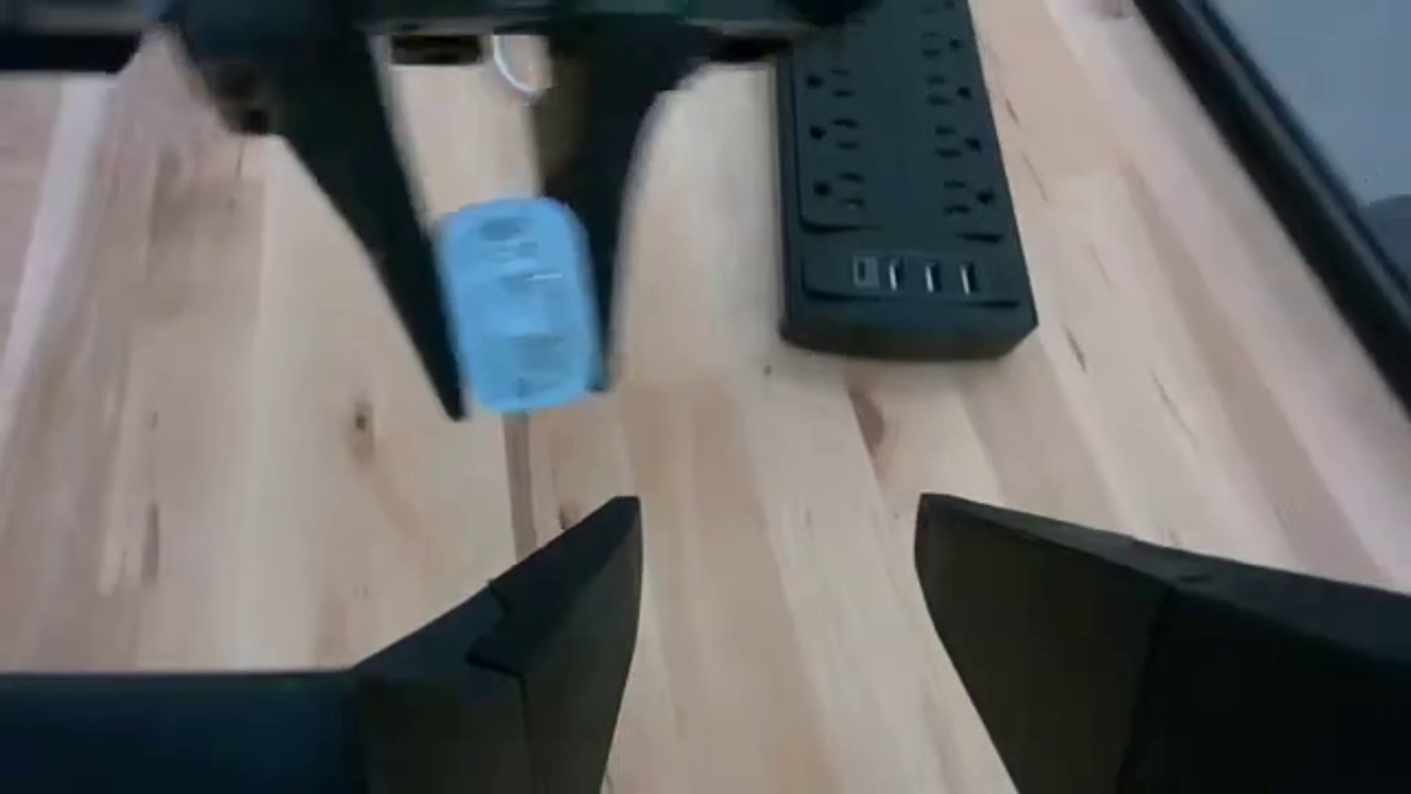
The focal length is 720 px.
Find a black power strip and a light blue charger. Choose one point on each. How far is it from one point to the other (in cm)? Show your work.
Black power strip: pixel (905, 254), depth ≈ 28.0 cm
Light blue charger: pixel (512, 243), depth ≈ 14.7 cm
Offset across the image ≈ 11.9 cm
Depth offset = 28.0 - 14.7 = 13.3 cm
Straight-line distance = √(offset across the image² + depth offset²) = √(11.9² + 13.3²) = 17.8 cm
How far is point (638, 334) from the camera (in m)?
0.285
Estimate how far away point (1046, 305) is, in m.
0.304
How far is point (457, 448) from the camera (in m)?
0.259
